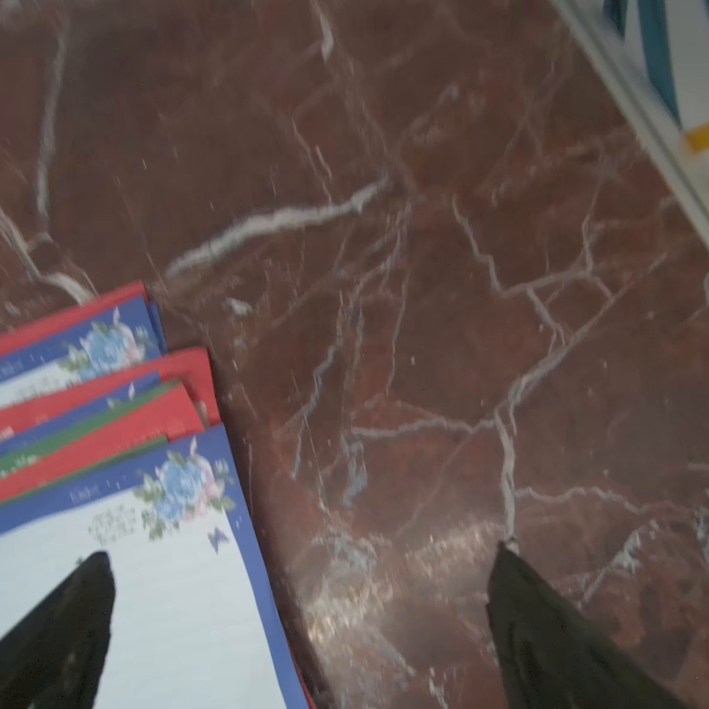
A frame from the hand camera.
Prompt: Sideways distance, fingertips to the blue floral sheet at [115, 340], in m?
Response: Close to 0.104 m to the left.

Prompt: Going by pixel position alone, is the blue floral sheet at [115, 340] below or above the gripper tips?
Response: The blue floral sheet at [115, 340] appears above the gripper tips in the photo.

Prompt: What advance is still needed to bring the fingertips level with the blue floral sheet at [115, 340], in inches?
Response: It's 5.6 in.

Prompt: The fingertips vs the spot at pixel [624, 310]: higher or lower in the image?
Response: In the image, the fingertips appear lower than the spot at pixel [624, 310].

